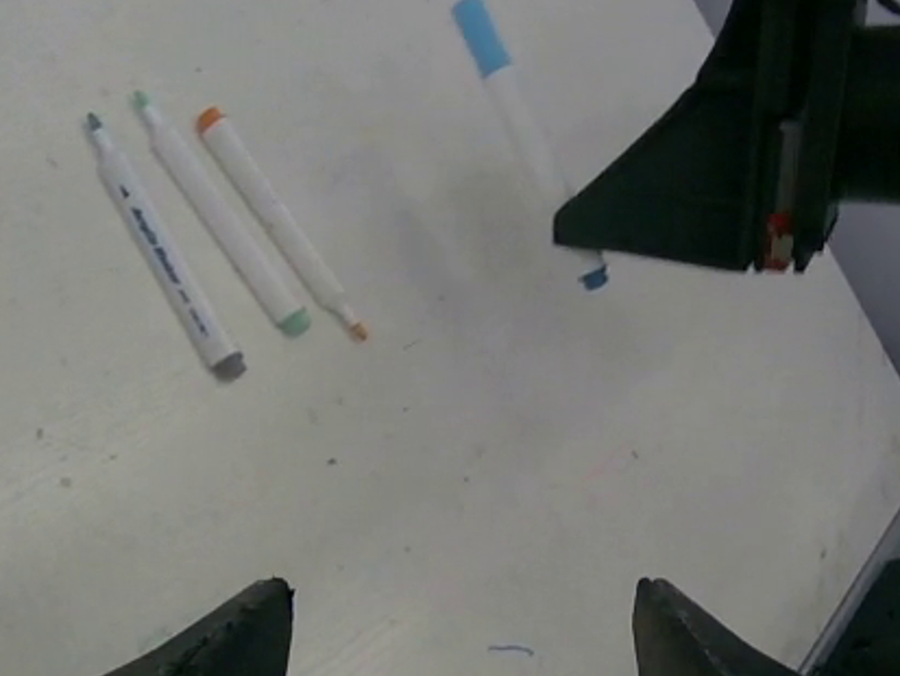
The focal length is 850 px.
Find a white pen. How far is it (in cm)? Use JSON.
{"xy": [181, 288], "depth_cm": 32.0}
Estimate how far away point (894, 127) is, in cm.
25.1
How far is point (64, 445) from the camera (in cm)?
28.8
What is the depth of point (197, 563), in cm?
30.5
